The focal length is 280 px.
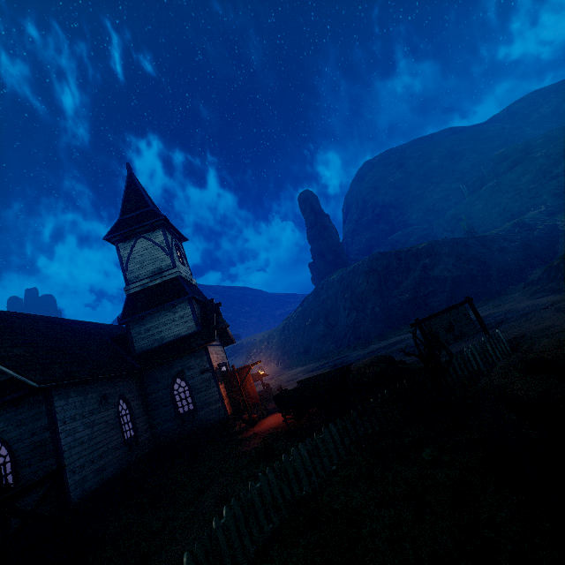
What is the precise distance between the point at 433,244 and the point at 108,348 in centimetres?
4032

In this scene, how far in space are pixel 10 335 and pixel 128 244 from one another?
781 cm

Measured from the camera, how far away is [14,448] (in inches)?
373

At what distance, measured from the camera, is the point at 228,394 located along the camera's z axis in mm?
16422

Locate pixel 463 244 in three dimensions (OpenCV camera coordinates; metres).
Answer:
(25.05, -5.30, 39.00)

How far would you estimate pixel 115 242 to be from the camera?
708 inches

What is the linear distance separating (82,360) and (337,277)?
51.2m

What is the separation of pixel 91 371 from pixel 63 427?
7.98ft

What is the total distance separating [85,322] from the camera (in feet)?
66.5

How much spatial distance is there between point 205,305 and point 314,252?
203 ft

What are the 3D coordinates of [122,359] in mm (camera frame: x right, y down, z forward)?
(-8712, 4200, 15359)

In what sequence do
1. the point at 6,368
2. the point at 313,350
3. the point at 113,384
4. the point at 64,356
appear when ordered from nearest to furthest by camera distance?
the point at 6,368 → the point at 64,356 → the point at 113,384 → the point at 313,350

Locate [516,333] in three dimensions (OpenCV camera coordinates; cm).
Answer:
(1061, 231, 1284)

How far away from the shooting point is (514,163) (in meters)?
59.1

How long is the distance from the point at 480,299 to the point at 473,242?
1241cm

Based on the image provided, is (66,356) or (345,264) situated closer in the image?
(66,356)

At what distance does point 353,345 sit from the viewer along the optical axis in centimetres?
3703

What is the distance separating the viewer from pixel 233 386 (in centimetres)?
1666

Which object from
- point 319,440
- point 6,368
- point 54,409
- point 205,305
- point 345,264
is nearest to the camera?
point 319,440

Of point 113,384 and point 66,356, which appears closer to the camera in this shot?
point 66,356

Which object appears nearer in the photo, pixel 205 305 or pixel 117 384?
pixel 117 384

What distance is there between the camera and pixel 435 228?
75812 mm

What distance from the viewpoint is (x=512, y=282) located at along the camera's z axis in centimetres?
3045
